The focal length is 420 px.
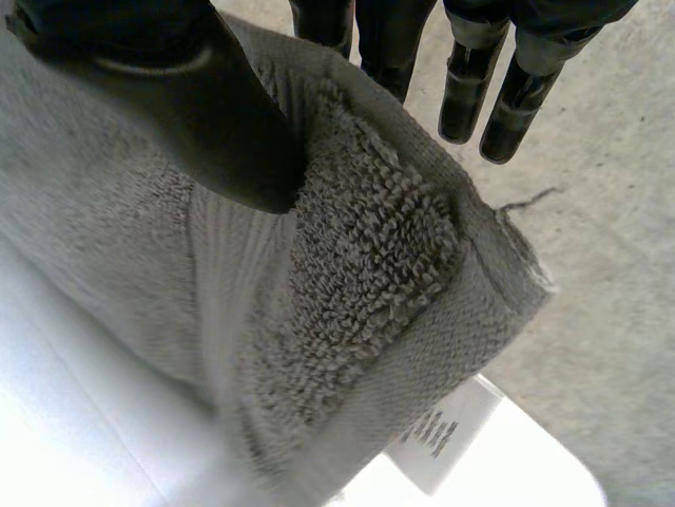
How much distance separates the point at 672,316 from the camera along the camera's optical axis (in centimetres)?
57.6

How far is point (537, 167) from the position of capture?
0.634 metres

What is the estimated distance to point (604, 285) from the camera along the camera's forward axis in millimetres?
610

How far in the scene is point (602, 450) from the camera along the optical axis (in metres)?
0.637

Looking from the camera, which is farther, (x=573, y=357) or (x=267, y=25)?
(x=267, y=25)

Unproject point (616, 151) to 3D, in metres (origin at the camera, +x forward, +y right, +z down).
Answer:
(0.585, 0.401, -0.140)

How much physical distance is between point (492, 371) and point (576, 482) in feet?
0.628

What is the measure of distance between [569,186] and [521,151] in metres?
0.087

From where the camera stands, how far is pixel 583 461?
655mm

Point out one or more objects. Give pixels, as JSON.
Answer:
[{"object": "white label", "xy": [443, 433]}]

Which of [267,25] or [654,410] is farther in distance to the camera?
[267,25]

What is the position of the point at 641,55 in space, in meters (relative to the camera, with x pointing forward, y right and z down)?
(0.560, 0.419, -0.264)

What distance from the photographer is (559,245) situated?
63.3 cm

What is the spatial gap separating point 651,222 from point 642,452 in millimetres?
342

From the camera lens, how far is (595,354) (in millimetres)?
627

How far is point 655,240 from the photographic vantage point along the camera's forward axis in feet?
1.888

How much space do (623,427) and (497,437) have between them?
197 millimetres

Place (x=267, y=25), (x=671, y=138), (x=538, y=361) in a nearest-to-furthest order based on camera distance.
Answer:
1. (x=671, y=138)
2. (x=538, y=361)
3. (x=267, y=25)
